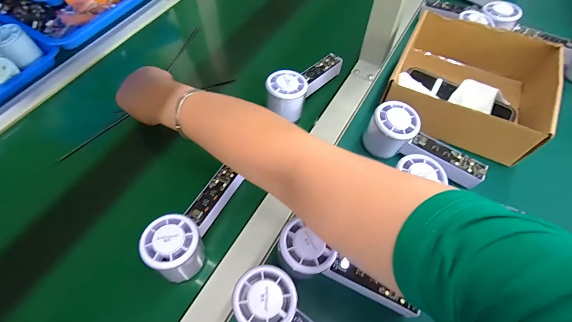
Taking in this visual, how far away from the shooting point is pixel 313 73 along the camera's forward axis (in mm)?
467

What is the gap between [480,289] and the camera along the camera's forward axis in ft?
0.509

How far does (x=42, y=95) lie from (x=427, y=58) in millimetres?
678

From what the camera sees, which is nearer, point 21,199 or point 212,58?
point 21,199

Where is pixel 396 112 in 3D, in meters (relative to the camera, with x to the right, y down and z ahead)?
(0.139, -0.061, 0.386)

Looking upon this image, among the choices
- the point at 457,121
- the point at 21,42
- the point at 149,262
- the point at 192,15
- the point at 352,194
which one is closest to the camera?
the point at 352,194

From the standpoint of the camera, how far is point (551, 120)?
371 millimetres

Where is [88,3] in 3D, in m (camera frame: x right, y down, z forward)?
(-0.369, -0.294, 0.555)

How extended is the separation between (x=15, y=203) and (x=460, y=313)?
0.666 meters

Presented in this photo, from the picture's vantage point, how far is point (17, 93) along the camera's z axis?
0.491 meters

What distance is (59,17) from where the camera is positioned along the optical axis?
55.7 cm

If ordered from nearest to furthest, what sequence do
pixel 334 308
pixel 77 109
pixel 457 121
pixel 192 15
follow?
pixel 334 308 < pixel 457 121 < pixel 77 109 < pixel 192 15

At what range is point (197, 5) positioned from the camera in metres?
0.693

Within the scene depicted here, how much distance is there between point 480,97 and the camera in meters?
0.444

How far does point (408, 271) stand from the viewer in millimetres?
183

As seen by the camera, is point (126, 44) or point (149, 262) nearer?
point (149, 262)

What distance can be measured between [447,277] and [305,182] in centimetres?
11.3

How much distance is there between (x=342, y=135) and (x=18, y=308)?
0.487m

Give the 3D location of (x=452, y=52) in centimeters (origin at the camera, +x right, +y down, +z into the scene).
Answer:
(28.6, -18.6, 52.8)

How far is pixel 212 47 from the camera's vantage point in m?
0.745

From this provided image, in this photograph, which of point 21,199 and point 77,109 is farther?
point 77,109

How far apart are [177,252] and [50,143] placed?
429 mm

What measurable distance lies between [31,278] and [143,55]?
1.566ft
